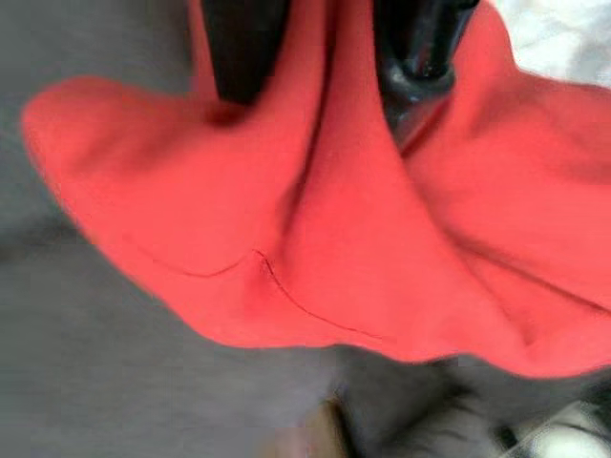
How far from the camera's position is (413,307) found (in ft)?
0.270

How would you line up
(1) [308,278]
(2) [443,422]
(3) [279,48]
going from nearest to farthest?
(3) [279,48], (1) [308,278], (2) [443,422]

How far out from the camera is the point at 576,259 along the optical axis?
0.291 feet

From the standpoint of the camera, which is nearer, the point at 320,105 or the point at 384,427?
the point at 320,105

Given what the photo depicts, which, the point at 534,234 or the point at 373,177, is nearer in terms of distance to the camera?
the point at 373,177

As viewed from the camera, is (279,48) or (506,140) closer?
(279,48)

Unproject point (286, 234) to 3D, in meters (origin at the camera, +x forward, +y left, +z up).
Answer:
(0.073, 0.004, -0.002)

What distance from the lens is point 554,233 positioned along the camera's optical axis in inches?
3.45

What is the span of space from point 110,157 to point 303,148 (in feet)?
0.113

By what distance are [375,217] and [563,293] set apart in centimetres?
6.0

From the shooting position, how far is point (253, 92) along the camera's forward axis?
0.201ft

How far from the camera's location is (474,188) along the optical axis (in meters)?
0.088

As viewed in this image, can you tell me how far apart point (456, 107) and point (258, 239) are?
0.057 metres

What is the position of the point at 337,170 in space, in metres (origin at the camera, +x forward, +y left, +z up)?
(0.064, -0.005, 0.009)

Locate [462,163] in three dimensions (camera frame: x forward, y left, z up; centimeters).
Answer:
(8.8, -3.6, 1.5)

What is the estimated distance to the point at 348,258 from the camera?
72 mm

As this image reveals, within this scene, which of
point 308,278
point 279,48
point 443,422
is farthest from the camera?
point 443,422

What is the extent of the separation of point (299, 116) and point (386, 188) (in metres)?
0.019

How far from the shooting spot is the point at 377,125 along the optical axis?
61mm

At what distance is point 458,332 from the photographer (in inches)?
3.53

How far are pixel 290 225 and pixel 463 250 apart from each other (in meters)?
0.045

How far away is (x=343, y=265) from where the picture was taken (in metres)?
0.074

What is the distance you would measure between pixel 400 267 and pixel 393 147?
24mm
